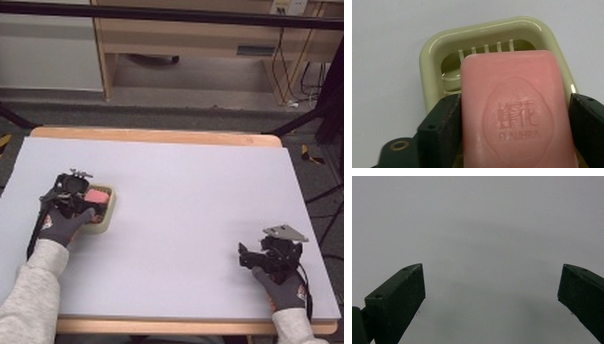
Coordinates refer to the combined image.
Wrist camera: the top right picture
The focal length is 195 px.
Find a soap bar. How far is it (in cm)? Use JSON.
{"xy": [520, 123], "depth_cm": 7.6}
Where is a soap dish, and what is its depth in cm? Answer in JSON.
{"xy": [435, 56], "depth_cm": 11.7}
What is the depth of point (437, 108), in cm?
8.1
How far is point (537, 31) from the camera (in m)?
0.12
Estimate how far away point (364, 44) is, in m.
0.15
